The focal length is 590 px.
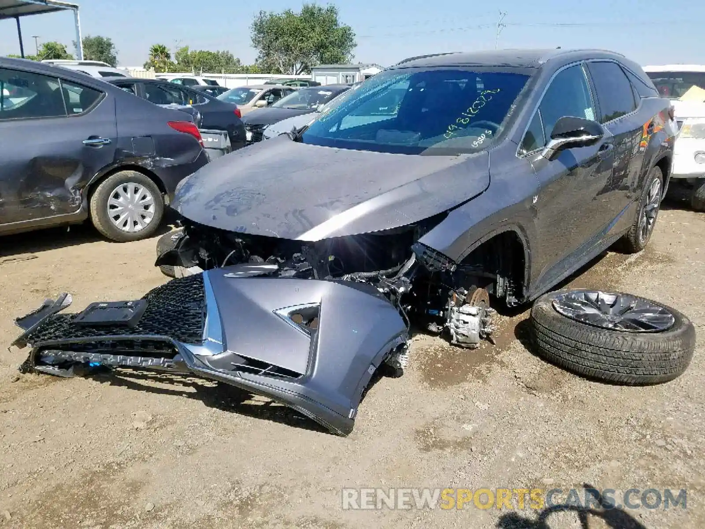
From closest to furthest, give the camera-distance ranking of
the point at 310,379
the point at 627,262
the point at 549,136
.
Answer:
1. the point at 310,379
2. the point at 549,136
3. the point at 627,262

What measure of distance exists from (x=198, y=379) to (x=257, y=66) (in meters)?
62.3

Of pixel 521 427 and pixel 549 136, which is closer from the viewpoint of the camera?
pixel 521 427

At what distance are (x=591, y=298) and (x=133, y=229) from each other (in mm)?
4295

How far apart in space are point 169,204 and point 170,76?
27.7 m

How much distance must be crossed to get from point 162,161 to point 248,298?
380 cm

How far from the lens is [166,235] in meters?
4.09

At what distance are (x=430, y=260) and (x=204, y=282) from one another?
1087mm

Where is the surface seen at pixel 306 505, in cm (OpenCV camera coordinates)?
(-19, 97, 237)

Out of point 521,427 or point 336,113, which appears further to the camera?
point 336,113

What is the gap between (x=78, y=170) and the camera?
17.5 ft

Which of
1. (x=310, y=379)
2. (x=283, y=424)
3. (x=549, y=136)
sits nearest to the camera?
(x=310, y=379)

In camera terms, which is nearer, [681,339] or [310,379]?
[310,379]

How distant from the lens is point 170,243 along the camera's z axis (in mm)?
3889

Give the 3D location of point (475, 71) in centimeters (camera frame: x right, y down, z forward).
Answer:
(83, -129, 396)

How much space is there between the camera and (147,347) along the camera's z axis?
2.66 metres

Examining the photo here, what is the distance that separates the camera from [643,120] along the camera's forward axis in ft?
16.2

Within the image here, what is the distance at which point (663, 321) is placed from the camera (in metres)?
3.53

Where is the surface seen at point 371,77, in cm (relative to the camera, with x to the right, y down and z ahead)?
(15, -147, 464)

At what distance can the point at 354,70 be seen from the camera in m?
25.1

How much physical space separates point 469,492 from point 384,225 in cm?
124

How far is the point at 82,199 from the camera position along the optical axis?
5.44 m

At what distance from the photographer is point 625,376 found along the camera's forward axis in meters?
3.27
